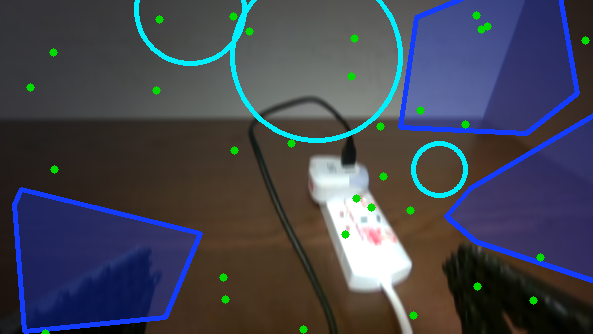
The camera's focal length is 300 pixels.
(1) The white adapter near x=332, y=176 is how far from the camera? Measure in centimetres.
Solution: 34.3cm.
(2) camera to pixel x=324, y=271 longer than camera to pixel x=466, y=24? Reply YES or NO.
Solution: NO.
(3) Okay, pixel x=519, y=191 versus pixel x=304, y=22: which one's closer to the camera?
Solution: Pixel x=519, y=191.
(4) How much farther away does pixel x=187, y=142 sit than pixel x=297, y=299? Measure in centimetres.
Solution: 24.5cm.
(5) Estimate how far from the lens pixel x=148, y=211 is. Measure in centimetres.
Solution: 35.4cm.
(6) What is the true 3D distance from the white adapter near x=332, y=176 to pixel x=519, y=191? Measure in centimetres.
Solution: 30.2cm.
